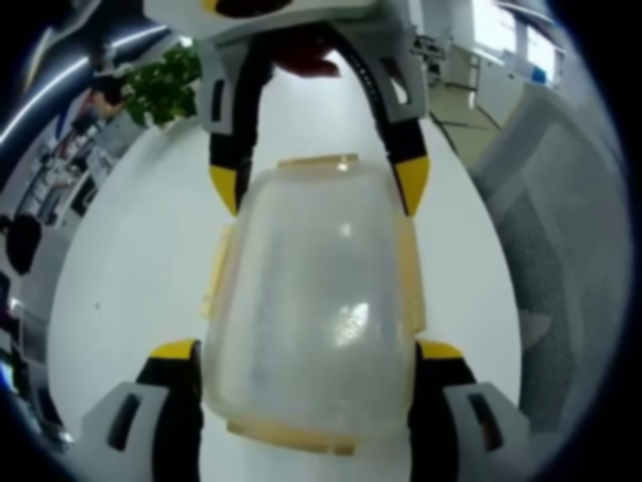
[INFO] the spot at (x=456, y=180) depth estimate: 8.4 inches
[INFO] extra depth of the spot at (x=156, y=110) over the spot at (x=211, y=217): 5.6 inches
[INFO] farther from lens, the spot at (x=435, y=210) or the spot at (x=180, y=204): The spot at (x=180, y=204)
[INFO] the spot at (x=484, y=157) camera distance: 7.4 inches
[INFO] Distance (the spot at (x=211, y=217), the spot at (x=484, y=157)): 14.3 inches
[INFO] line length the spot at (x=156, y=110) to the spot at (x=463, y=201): 29.4 inches
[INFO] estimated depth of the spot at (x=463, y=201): 7.7 inches
